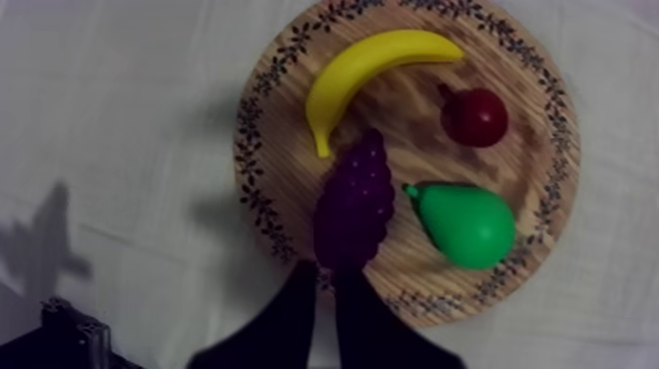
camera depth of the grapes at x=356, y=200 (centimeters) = 26.8
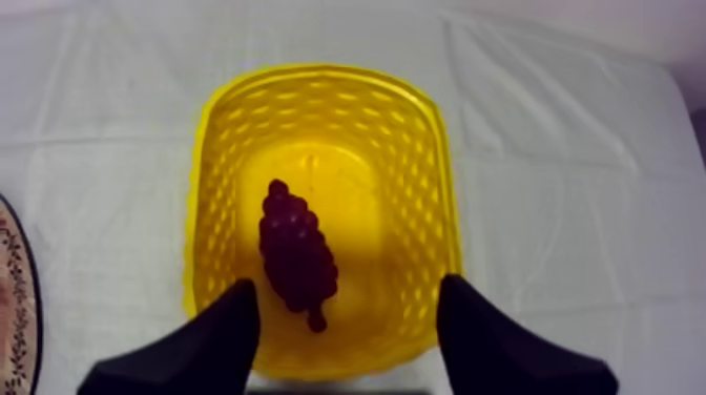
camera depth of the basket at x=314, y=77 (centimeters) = 29.3
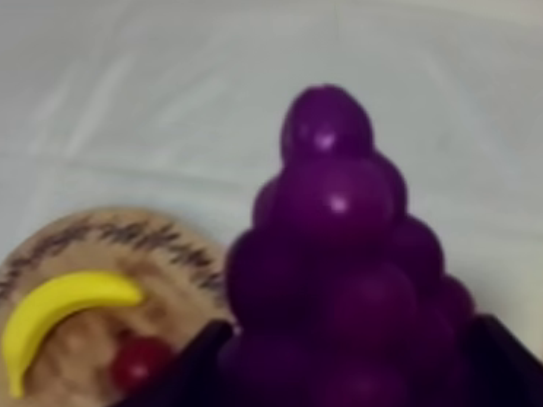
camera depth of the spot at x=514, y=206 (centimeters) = 40.2
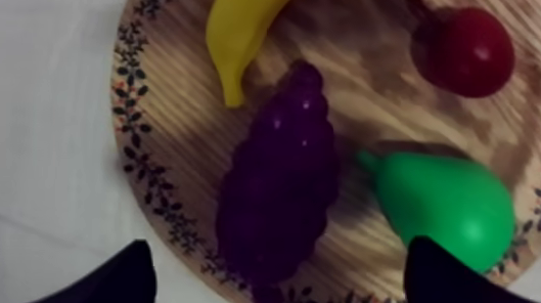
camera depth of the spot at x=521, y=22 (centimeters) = 18.6
